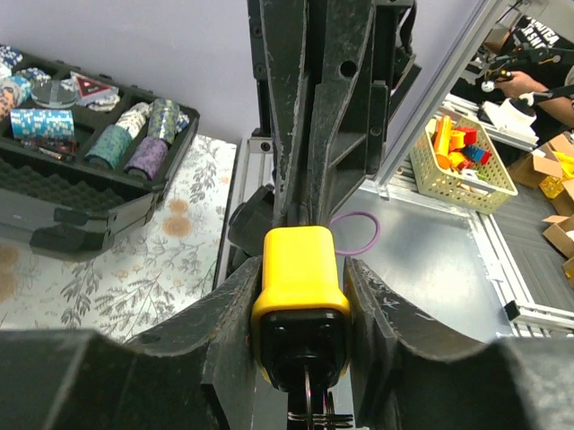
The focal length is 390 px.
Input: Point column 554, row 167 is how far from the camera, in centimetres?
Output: Estimated at 270 centimetres.
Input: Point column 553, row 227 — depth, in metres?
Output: The depth is 2.39 metres.
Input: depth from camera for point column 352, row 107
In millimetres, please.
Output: Its depth is about 191 millimetres.
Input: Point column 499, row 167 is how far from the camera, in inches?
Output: Close to 35 inches.
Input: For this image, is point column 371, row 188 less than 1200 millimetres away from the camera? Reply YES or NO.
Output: YES
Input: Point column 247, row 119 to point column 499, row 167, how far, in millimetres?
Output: Estimated: 598 millimetres.
